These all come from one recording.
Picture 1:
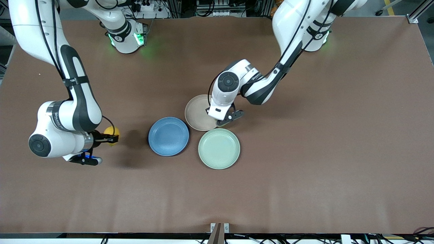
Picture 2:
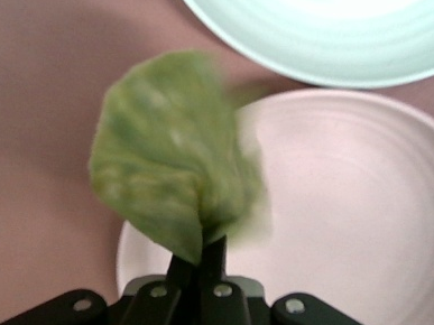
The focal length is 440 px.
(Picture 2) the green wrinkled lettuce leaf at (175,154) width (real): 6.1 centimetres
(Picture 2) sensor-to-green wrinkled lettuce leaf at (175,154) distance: 14.2 centimetres
